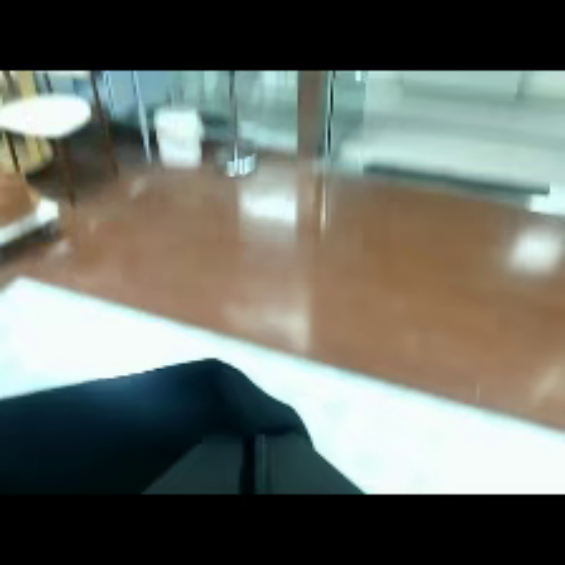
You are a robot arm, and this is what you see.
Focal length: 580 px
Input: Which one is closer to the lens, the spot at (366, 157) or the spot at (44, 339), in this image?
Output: The spot at (44, 339).
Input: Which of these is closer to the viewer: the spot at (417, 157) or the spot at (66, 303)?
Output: The spot at (66, 303).
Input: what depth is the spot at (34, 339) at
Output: 40.6 inches.
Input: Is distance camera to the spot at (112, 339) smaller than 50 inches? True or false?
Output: True.
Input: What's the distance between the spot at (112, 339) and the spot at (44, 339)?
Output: 4.9 inches.
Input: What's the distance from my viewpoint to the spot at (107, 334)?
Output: 40.4 inches.
